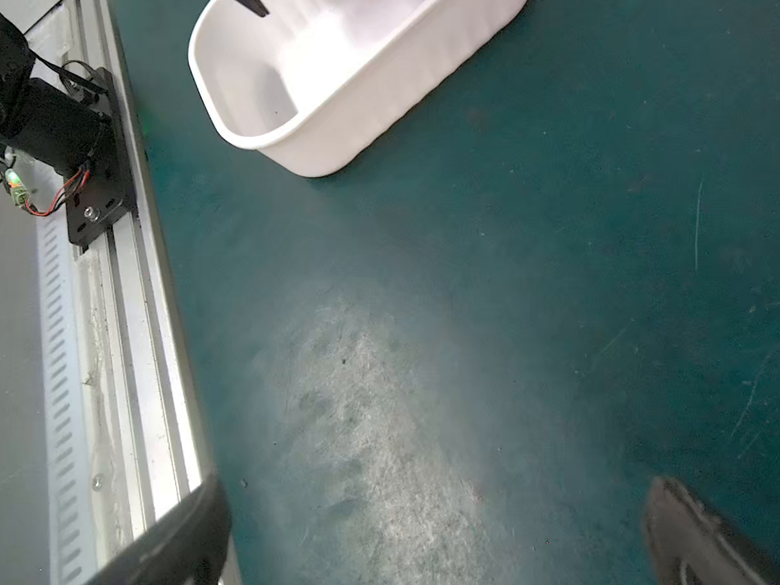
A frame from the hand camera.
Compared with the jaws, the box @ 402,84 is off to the left.
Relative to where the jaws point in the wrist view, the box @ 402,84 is 2.3in up.
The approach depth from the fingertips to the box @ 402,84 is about 9.5in.
